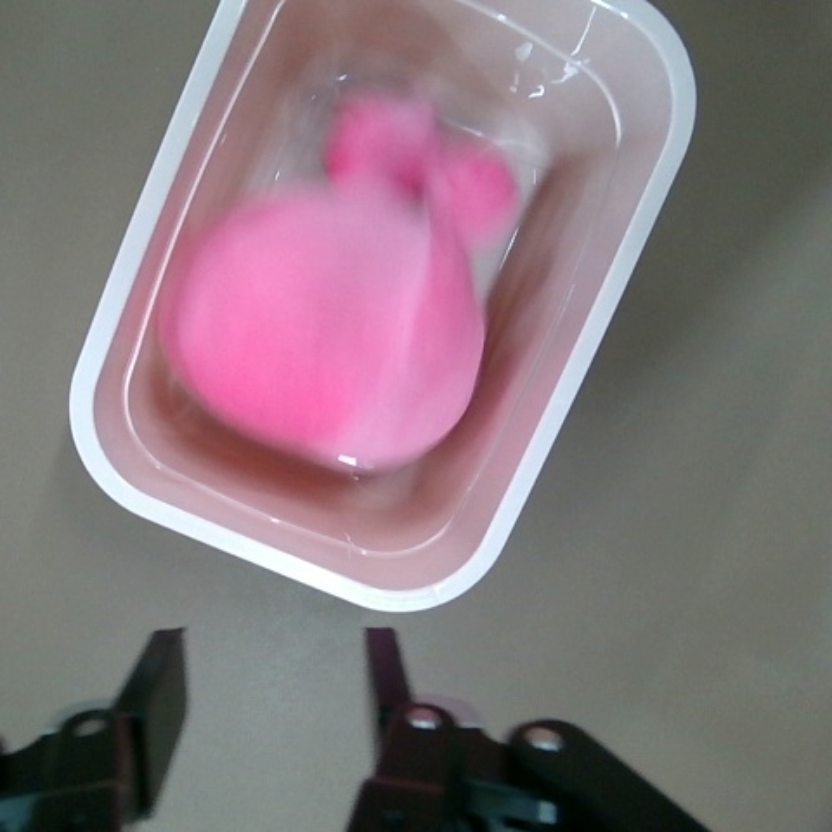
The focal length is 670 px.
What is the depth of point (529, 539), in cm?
49.6
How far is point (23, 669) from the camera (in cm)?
50.1
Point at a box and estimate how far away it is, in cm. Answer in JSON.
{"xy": [578, 85], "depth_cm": 37.7}
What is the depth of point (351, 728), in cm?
51.1
